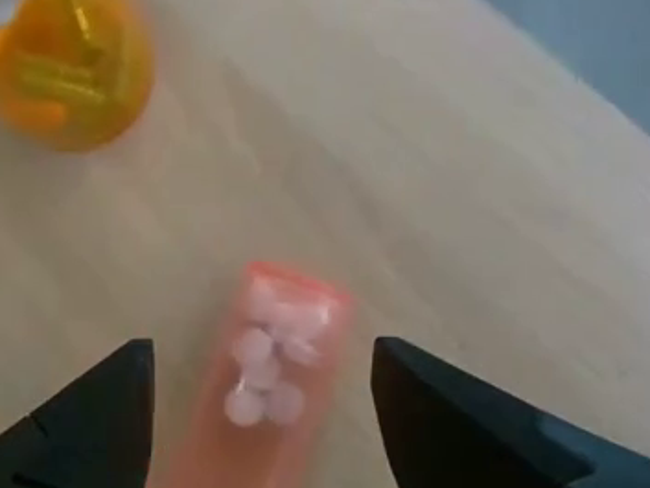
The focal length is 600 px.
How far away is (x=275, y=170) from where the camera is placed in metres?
0.133

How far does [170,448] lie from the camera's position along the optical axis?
12.2 centimetres

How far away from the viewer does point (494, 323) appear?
0.433ft

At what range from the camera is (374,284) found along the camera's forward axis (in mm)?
131

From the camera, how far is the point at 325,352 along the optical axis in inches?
5.05

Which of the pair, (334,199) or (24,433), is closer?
(24,433)

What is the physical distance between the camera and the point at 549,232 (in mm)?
135

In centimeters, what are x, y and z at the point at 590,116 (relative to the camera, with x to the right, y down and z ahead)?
(5.5, -2.7, 13.9)

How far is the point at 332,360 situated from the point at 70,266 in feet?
0.199

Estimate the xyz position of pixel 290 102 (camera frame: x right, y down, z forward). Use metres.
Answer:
(-0.008, -0.031, 0.135)

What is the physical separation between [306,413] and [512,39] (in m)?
0.093

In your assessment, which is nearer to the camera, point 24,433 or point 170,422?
point 24,433

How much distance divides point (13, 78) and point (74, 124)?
0.022m

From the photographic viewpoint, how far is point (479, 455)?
3.06 inches

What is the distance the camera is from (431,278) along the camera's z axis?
132 mm

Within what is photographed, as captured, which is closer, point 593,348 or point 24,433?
point 24,433

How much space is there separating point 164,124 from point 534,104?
80 mm

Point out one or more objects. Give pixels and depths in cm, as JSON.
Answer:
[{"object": "orange bottle", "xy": [234, 424], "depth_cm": 12.4}]
